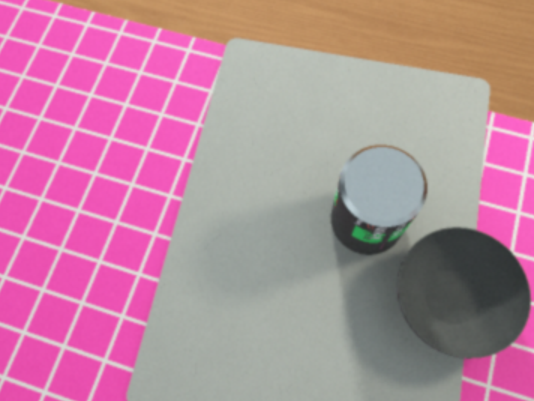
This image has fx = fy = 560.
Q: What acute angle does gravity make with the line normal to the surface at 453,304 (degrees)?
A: 0
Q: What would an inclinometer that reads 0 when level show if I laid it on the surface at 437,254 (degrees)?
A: 35
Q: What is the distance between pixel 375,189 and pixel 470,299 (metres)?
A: 0.17
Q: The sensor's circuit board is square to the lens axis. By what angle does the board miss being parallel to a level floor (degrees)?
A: 19
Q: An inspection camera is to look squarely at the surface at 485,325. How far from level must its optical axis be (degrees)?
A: 59
